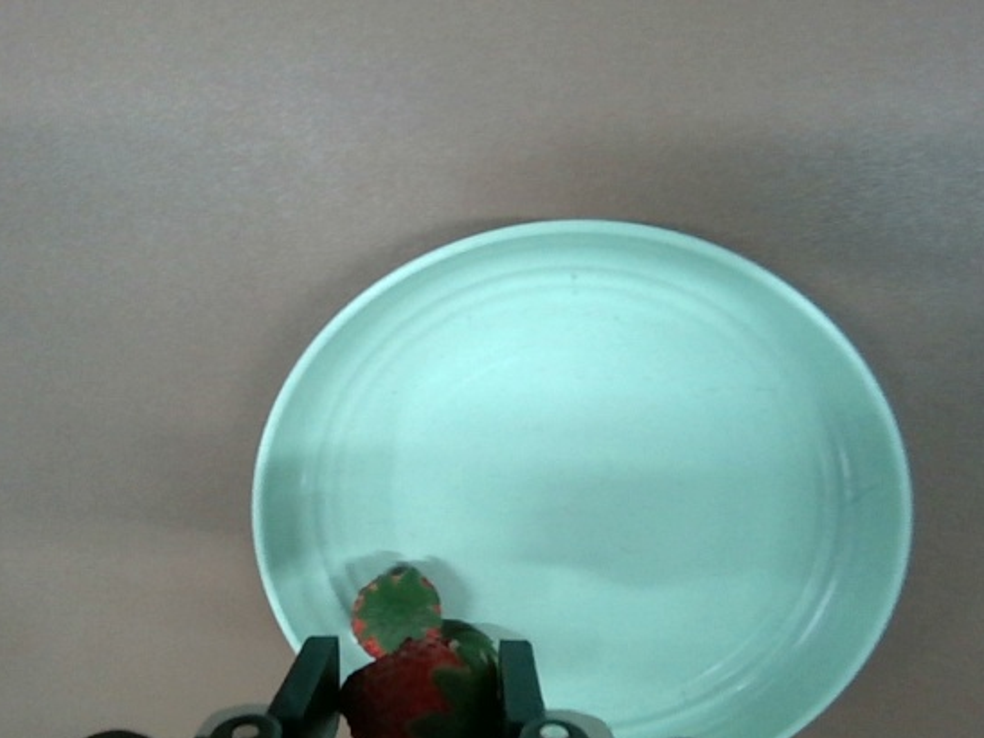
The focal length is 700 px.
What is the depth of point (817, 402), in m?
0.201
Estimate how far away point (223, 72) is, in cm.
20.3
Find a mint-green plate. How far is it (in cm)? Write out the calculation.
Location: (632, 454)
Edge pixels: (286, 382), (904, 571)
Size in pixels = √((904 − 286)² + (571 − 382)²) = 646 px
Real size ≈ 19.1 cm
Distance = focal length × real size / size in pixels = 700 × 19.1 / 646 = 20.7 cm
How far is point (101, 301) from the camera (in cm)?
23.2
